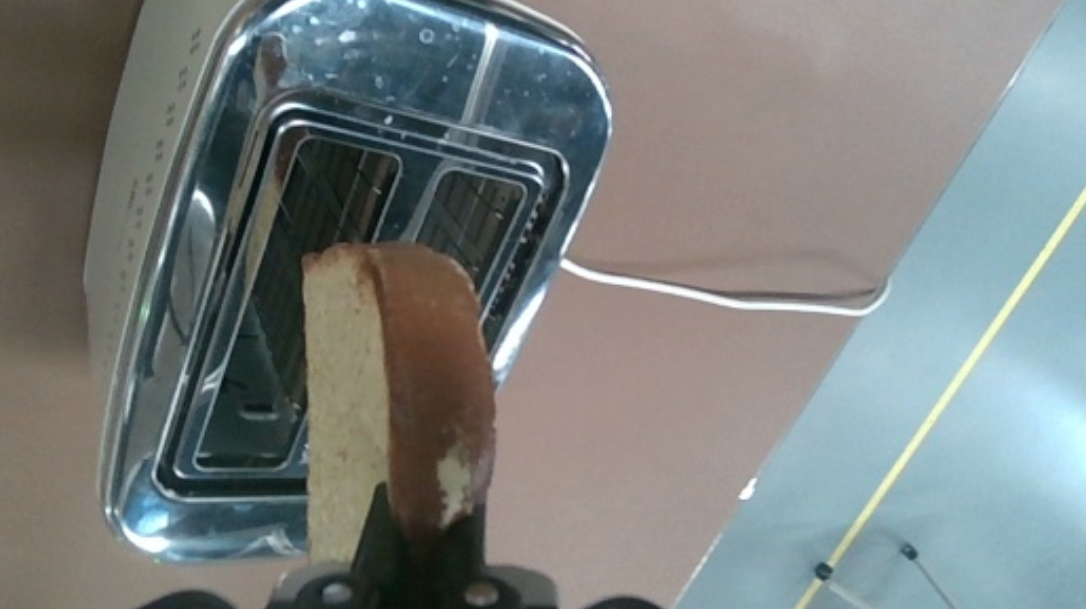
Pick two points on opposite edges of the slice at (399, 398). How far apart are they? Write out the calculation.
Real size ≈ 5.6 cm
Edges: (395, 241), (403, 534)
Size in pixels = √((403 − 395)² + (534 − 241)²) = 293 px
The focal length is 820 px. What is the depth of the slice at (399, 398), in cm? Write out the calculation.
Distance = focal length × real size / size in pixels = 820 × 5.6 / 293 = 15.7 cm
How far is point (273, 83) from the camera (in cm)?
24.7
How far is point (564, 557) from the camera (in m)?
0.775
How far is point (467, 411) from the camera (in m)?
0.143
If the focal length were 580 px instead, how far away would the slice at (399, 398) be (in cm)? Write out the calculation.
Distance = focal length × real size / size in pixels = 580 × 5.6 / 293 = 11.1 cm
